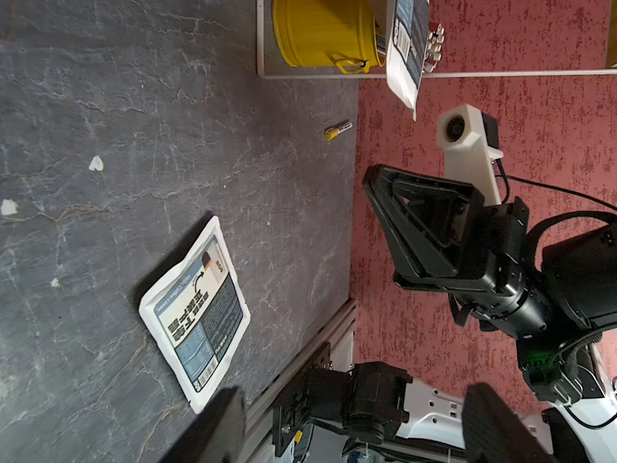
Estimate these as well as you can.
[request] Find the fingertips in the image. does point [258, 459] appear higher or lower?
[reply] lower
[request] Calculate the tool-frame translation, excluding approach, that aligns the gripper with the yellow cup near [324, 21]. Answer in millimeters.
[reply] left by 32 mm; up by 70 mm
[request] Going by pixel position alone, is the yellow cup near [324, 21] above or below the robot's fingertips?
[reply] above
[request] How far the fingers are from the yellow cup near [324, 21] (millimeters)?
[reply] 372 mm
